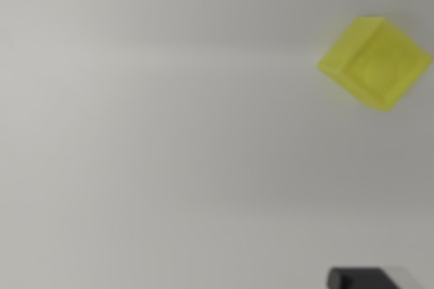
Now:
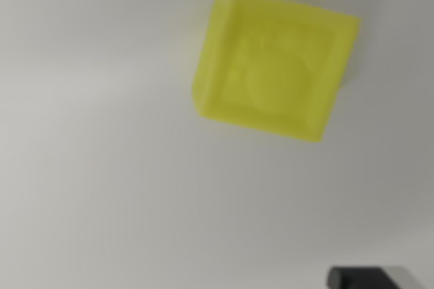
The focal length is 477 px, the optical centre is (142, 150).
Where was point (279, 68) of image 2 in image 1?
[385, 66]
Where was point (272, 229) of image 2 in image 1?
[321, 166]
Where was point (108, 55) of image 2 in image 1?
[281, 25]
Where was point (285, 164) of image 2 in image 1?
[346, 130]
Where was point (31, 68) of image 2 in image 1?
[235, 14]
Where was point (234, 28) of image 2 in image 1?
[374, 36]
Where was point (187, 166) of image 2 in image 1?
[292, 108]
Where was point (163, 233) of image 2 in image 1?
[259, 143]
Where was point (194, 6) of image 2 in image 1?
[341, 20]
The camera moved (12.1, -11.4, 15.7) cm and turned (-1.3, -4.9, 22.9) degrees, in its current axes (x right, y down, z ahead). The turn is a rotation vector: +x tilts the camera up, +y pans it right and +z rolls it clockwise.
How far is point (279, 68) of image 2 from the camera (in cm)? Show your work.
Same point in image 1: (385, 66)
Lens distortion: small
With the camera's turn undone = (385, 66) rotated by (1.3, 4.9, -22.9) degrees = (382, -50)
Disparity in y = -50 - 68 = -118 px
Pixels from centre = -50 - 150 = -200 px
Depth = (focal length * move down - pixels from centre * move ahead) / disparity = (477 * (-11.4) - (-200) * 15.7) / (-118) = (-5437.8 - (-3140)) / (-118) = -2297.8 / (-118) = 19.5 cm
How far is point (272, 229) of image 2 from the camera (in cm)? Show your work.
Same point in image 1: (321, 166)
Lens distortion: small
With the camera's turn undone = (321, 166) rotated by (1.3, 4.9, -22.9) degrees = (358, 74)
Disparity in y = 74 - 229 = -155 px
Pixels from centre = 74 - 150 = -76 px
Depth = (focal length * move down - pixels from centre * move ahead) / disparity = (477 * (-11.4) - (-76) * 15.7) / (-155) = (-5437.8 - (-1193.2)) / (-155) = -4244.6 / (-155) = 27.4 cm
